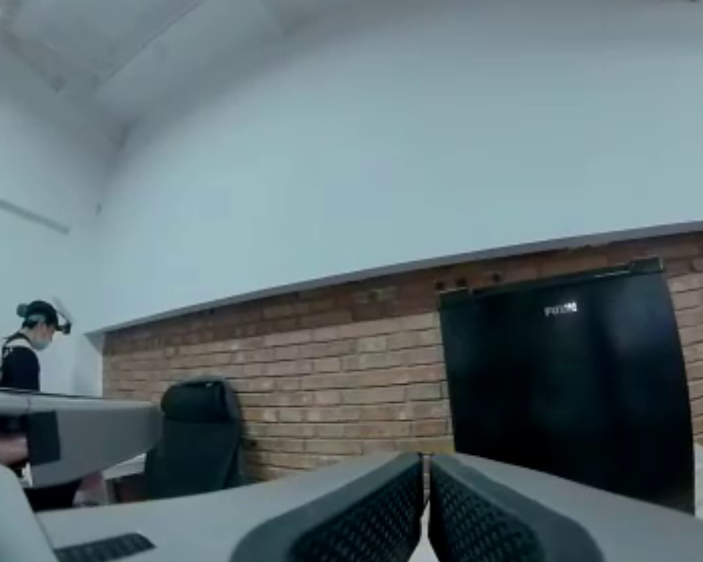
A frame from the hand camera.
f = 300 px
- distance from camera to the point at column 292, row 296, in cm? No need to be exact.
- 128 centimetres.
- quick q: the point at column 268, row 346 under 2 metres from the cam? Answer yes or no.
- Yes.
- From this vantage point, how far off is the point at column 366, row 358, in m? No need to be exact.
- 1.06 metres.
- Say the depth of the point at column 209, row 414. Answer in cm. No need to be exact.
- 116 centimetres.
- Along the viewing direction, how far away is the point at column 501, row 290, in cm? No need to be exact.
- 47 centimetres.
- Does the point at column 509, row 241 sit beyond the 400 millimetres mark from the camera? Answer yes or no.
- Yes.
